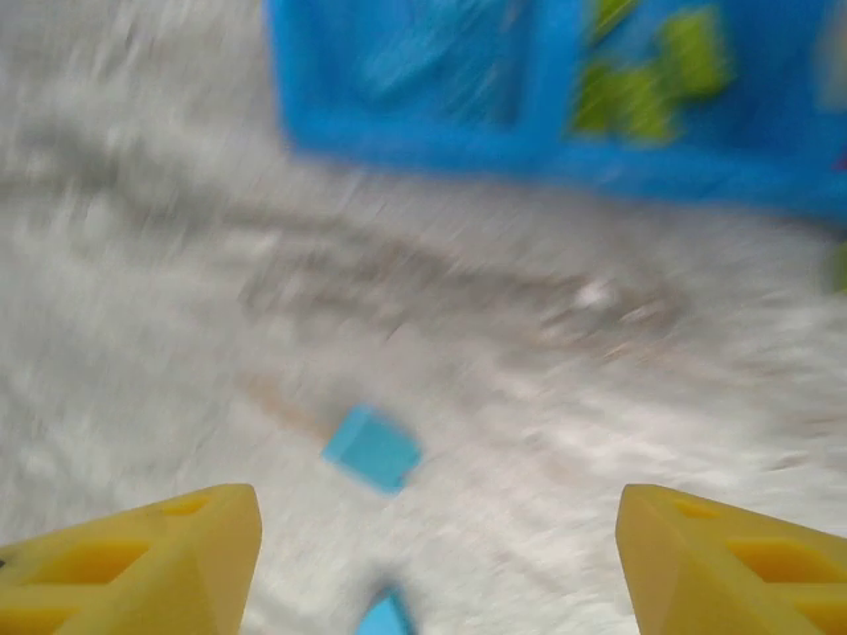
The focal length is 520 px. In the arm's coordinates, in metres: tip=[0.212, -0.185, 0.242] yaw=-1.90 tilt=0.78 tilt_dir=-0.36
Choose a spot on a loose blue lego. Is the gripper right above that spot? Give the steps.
Loose blue lego: pixel (373, 447)
Going straight down, the gripper lands at: (425, 503)
Offset right in the picture: about -0.027 m
Offset up in the picture: about 0.028 m
Picture right, in the arm's axes = (cos(yaw), sin(yaw)) = (cos(-1.90), sin(-1.90)) = (-0.323, -0.946)
Picture up, in the arm's axes = (-sin(yaw), cos(yaw)) = (0.946, -0.323)
Move = offset right * picture right + offset up * picture up = -0.027 * (-0.323, -0.946) + 0.028 * (0.946, -0.323) = (0.035, 0.016) m
New position = tip + move = (0.212, -0.185) + (0.035, 0.016) = (0.247, -0.169) m
Length of the move = sqrt(0.035^2 + 0.016^2) = 0.038 m
Lined up (within 0.02 m)? 0.038 >= 0.02, so no
